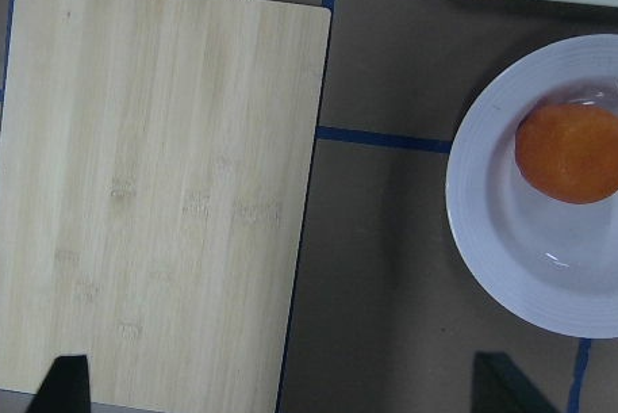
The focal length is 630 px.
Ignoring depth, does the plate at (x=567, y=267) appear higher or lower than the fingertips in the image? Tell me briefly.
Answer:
In the image, the plate at (x=567, y=267) appears higher than the fingertips.
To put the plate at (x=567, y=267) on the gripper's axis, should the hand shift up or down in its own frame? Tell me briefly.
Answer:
It's down.
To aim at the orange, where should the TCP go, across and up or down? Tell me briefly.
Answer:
That's 8.9 inches right and 1.0 inches up.
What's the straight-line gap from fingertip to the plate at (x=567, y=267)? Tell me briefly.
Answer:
I estimate 16.3 inches.
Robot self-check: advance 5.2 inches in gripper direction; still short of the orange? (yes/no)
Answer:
Yes.
